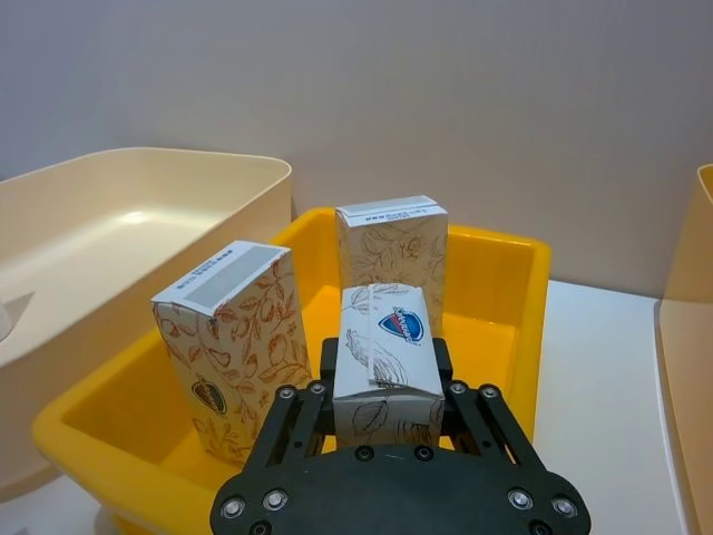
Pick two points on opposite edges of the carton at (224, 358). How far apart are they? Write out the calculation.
True span ≈ 6.5 cm
Edges: (178, 375), (302, 330)
Apparent span = √((302 - 178)² + (375 - 330)²) = 132 px
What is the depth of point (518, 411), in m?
0.169
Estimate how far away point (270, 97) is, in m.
0.412
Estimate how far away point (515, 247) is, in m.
0.290
